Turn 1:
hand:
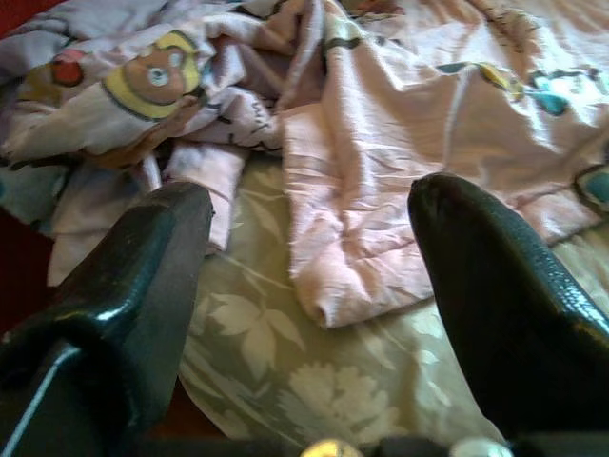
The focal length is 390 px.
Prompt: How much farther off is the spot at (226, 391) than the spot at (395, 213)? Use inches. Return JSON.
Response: {"value_in": 2.1}

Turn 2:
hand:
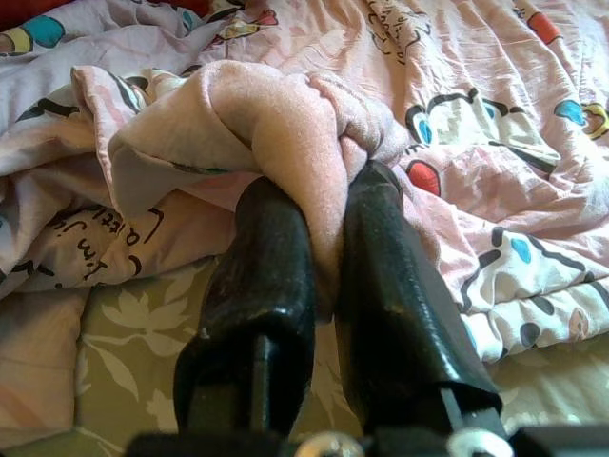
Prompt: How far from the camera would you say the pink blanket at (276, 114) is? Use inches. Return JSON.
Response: {"value_in": 2.8}

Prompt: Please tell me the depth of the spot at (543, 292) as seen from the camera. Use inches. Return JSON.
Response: {"value_in": 12.8}

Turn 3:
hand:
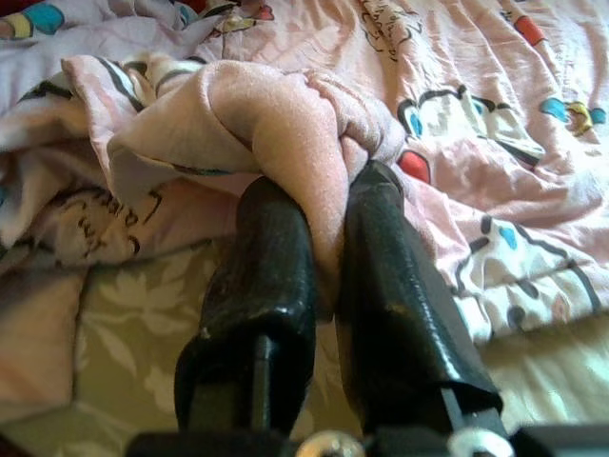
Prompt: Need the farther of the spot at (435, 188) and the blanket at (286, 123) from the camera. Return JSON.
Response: {"value": "spot at (435, 188)"}

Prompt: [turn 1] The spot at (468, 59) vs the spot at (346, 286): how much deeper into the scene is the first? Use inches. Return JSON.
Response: {"value_in": 9.6}

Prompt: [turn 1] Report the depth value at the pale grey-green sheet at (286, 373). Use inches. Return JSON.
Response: {"value_in": 11.0}

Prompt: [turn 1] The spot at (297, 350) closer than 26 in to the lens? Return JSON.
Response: {"value": true}

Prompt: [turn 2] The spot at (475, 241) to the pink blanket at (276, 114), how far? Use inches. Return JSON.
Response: {"value_in": 12.3}

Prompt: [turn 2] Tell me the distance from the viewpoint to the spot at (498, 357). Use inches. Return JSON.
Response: {"value_in": 11.5}

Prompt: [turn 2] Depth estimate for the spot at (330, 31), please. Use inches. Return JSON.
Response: {"value_in": 20.3}

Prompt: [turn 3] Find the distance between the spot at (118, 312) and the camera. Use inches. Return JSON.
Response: {"value_in": 12.0}

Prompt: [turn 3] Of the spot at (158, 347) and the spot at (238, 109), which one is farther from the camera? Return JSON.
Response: {"value": "spot at (158, 347)"}

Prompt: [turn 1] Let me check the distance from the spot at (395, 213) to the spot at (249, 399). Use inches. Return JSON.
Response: {"value_in": 8.0}

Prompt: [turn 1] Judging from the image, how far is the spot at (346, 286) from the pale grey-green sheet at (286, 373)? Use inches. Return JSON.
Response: {"value_in": 3.1}

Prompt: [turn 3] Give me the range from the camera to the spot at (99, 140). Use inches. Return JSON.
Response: {"value_in": 9.0}

